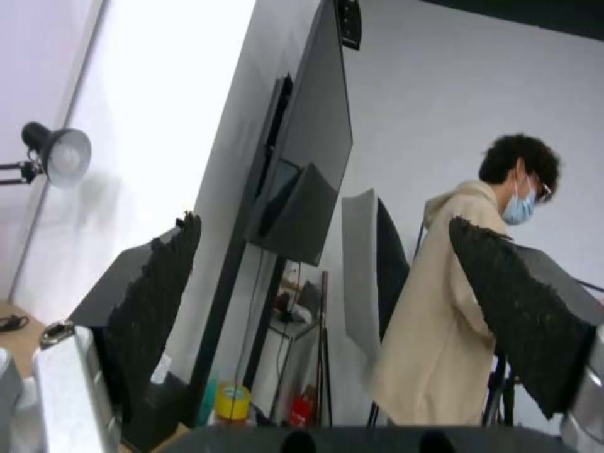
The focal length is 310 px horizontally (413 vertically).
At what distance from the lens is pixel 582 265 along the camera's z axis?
2278 mm

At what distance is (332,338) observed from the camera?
2.769 metres

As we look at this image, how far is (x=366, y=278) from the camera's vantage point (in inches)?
68.02

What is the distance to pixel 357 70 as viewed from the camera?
2.856 m

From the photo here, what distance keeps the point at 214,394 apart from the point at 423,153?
88.53 inches

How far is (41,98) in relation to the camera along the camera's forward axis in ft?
3.294

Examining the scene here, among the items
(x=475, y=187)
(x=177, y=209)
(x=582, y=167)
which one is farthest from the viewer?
(x=582, y=167)

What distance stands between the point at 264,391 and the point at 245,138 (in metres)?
1.294

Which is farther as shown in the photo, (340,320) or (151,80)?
(340,320)

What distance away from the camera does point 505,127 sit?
2.506 metres

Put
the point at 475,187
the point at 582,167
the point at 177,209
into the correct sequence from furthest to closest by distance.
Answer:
the point at 582,167, the point at 475,187, the point at 177,209

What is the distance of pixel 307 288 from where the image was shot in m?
2.545

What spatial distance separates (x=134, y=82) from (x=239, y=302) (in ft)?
2.197

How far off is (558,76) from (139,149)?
3021 millimetres

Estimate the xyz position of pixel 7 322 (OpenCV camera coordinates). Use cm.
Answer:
(-82.2, 20.4, 84.1)

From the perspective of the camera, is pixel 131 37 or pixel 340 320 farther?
pixel 340 320

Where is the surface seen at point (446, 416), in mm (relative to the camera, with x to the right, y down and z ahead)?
(451, 457, 963)

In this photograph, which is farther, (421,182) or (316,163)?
(421,182)

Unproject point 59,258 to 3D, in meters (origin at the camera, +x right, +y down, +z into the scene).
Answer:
(-0.782, 0.081, 0.969)

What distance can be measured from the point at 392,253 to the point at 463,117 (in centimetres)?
141.8

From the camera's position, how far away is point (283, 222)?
0.931m

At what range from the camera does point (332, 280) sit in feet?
9.234

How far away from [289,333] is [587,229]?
7.556ft
